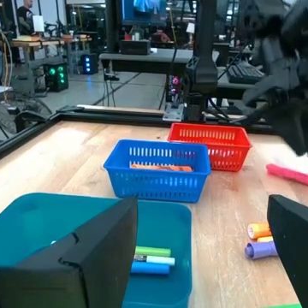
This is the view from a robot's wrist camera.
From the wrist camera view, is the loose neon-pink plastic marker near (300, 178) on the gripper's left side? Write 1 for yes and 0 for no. 0
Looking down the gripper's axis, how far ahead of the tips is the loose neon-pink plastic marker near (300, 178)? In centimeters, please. 35.3cm along the approach axis.
